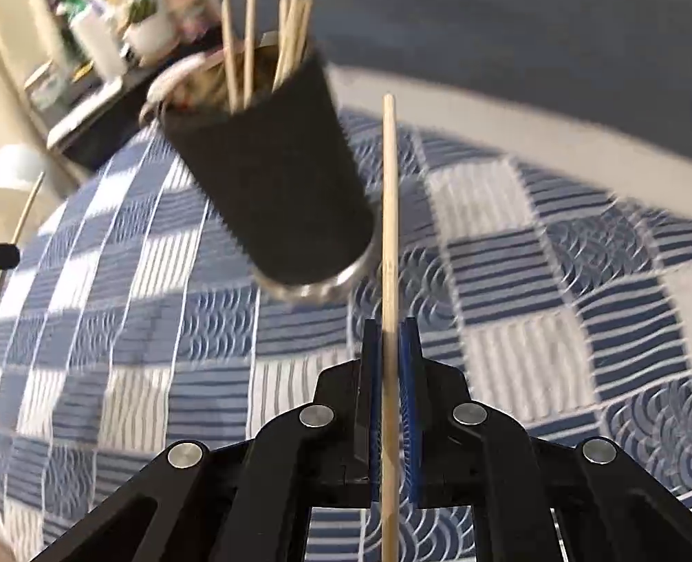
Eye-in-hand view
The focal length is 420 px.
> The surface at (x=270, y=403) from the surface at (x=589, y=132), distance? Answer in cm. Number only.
34.6
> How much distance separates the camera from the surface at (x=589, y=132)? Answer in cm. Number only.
31.8
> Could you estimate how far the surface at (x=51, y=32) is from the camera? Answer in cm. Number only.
82.7
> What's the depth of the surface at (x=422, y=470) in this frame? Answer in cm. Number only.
7.5
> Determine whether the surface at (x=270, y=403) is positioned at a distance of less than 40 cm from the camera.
Yes
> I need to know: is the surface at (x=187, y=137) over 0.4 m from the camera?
No
